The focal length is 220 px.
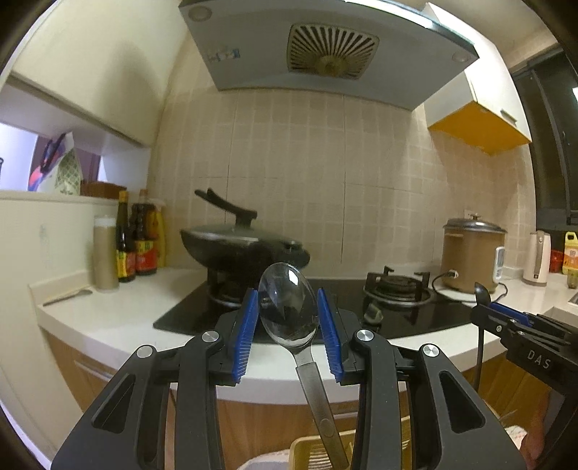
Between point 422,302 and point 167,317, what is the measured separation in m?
0.59

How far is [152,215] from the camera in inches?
26.75

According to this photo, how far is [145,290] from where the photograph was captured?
1.623 ft

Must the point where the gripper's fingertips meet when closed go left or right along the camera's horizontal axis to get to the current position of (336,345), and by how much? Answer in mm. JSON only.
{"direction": "right", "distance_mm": 19}

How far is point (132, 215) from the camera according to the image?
0.61m

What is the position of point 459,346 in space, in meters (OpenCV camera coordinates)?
(0.301, 0.189, 0.270)

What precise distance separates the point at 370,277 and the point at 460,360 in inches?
13.58

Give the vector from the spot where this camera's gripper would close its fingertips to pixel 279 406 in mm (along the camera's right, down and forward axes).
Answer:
(-13, 200, 118)

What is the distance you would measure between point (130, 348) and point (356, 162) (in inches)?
35.40

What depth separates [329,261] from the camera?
0.84 metres

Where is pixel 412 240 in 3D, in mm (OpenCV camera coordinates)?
(532, 5, 849)

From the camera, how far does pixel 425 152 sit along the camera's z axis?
2.694 ft

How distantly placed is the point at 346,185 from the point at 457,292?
1.877ft

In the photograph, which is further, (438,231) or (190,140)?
(438,231)

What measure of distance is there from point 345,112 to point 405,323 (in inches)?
32.00

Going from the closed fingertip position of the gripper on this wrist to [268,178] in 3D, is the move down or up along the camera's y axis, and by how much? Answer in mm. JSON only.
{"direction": "up", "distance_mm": 263}

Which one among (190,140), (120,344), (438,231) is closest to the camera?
(120,344)

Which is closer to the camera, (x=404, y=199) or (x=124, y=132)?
(x=124, y=132)

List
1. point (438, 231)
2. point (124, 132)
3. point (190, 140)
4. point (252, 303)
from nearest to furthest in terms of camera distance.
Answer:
1. point (252, 303)
2. point (124, 132)
3. point (190, 140)
4. point (438, 231)

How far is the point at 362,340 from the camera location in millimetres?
77

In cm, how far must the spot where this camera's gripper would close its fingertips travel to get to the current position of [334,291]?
51.3

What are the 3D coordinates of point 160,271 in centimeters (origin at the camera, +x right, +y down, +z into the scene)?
(-47.0, 11.8, 71.1)

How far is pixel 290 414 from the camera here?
9.91 inches

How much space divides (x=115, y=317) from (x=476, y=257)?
0.98m

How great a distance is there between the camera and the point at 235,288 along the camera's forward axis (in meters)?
0.53

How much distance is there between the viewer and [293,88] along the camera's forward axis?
0.77 metres
